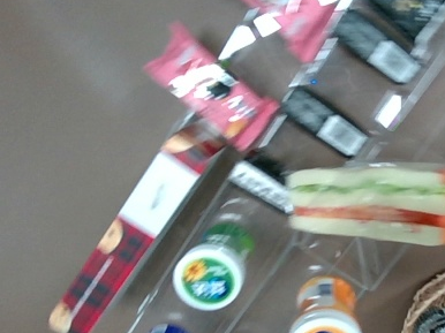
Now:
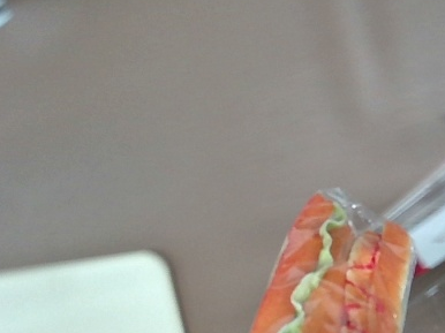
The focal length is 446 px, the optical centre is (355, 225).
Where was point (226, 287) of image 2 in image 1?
[14, 304]
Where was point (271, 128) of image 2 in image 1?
out of view
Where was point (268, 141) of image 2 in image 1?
out of view
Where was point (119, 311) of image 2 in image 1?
out of view
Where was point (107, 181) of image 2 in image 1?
out of view
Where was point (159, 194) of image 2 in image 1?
out of view
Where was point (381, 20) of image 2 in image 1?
out of view
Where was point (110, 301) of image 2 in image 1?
out of view
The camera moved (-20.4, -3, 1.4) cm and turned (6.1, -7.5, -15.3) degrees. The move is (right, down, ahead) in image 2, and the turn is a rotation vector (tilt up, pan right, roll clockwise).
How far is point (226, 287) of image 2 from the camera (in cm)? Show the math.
Same point in image 1: (14, 304)
Lens distortion: too large to triangulate
Depth by eye ≈ 58.4 cm
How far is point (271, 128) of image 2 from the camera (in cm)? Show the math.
Same point in image 1: out of view, so can't triangulate
Depth by eye ≈ 53.6 cm
